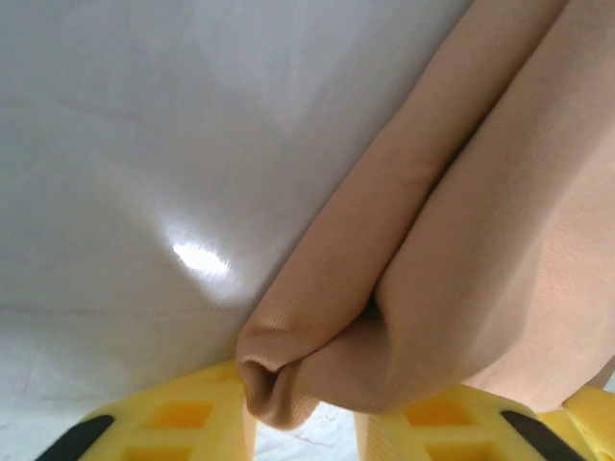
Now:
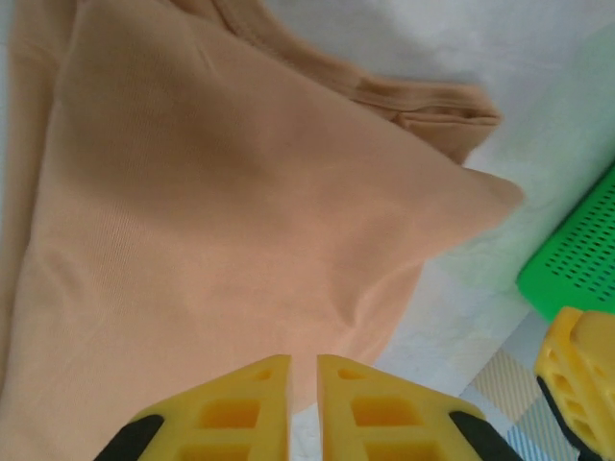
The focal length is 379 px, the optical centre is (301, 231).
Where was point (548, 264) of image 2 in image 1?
out of view
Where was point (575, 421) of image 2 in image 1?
out of view
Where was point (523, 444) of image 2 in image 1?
out of view
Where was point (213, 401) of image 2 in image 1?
on the gripper
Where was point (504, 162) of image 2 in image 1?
out of view
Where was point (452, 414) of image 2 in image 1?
on the gripper
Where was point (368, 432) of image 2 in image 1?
on the gripper
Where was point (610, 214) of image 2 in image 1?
out of view
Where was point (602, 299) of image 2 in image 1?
out of view
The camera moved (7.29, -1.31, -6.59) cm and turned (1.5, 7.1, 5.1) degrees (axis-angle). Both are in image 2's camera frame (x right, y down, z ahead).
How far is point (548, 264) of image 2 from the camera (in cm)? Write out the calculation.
Same point in image 1: out of view, so can't triangulate
Depth ≈ 42.1 cm
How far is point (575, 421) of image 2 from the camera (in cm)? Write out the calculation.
Same point in image 1: out of view, so can't triangulate
Depth ≈ 16.1 cm
